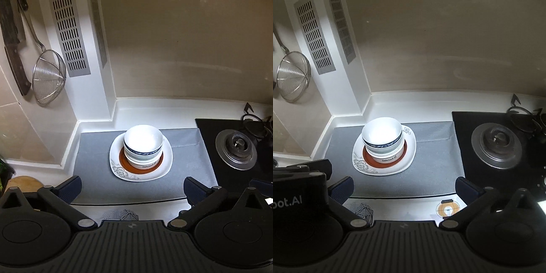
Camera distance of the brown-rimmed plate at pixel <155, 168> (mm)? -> 493
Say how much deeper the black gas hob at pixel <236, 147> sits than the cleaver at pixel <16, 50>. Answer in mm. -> 300
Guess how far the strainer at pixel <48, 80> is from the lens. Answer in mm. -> 342
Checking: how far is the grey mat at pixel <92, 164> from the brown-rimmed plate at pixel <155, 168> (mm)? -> 218
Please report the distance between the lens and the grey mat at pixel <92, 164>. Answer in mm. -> 534
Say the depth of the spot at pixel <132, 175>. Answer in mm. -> 484
